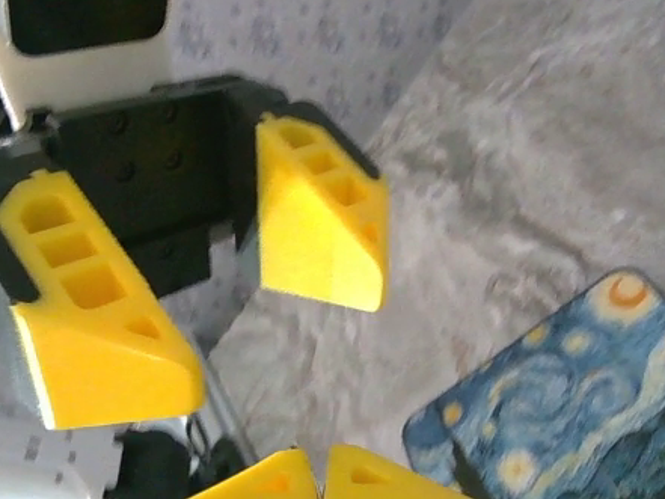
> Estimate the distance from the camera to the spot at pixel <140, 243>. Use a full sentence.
Along the camera's viewing axis, the spot at pixel <140, 243> is 7.3 inches out.
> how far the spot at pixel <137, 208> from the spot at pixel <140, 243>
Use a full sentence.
The segment joining the spot at pixel <137, 208> and the spot at pixel <140, 243> has a length of 0.5 inches.
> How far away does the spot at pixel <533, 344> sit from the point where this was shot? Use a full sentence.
Relative to the camera, the spot at pixel <533, 344> sits at a depth of 13.5 inches.
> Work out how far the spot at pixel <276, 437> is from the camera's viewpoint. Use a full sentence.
The camera is separated from the spot at pixel <276, 437> by 22.7 inches.
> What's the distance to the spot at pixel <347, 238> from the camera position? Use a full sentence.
The z-distance from the camera to the spot at pixel <347, 238> is 6.1 inches.
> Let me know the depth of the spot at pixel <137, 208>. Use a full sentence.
The spot at pixel <137, 208> has a depth from the camera of 7.1 inches.
